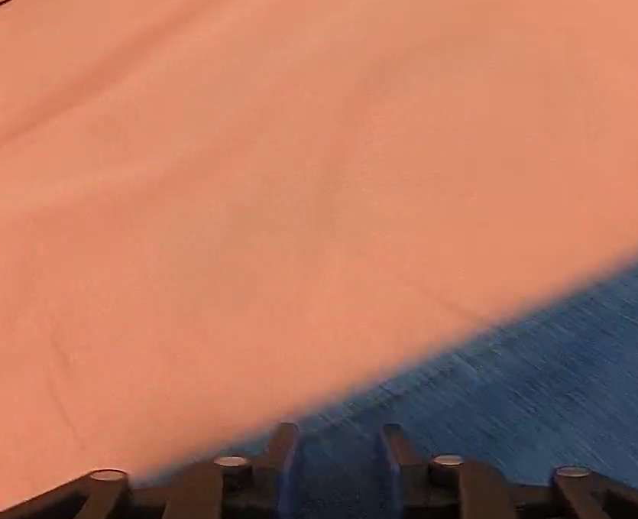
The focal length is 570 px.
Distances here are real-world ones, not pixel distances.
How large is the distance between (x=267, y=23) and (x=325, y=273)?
17.9 centimetres

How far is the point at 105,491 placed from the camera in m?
0.085

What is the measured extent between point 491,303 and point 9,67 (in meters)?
0.349

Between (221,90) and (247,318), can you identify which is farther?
(221,90)

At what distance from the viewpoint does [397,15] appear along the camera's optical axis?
0.302 m

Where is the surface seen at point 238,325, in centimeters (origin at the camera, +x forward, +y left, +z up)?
(20.5, 3.0, -2.4)

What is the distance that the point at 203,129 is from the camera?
0.267 metres

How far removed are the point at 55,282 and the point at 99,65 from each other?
6.22 inches

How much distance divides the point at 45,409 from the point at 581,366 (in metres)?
0.191

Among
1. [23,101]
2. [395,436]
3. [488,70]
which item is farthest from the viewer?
[23,101]

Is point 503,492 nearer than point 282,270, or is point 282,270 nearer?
point 503,492

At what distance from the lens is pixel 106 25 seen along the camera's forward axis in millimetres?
343

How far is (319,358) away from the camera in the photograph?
0.635 ft

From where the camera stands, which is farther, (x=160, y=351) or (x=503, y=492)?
(x=160, y=351)

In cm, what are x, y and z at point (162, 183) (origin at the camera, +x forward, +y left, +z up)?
(25.1, 7.2, 3.5)

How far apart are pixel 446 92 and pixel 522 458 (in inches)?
7.15

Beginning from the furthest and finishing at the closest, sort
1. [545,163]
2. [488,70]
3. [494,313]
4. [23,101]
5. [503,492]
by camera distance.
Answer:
[23,101] → [488,70] → [545,163] → [494,313] → [503,492]

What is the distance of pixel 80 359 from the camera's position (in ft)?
0.674

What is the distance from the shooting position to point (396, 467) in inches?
4.14

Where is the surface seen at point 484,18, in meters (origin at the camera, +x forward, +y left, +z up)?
(0.294, -0.093, 0.139)

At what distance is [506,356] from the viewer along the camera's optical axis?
0.512 ft

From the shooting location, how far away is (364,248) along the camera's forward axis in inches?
8.54

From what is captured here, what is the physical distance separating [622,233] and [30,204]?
27.2cm
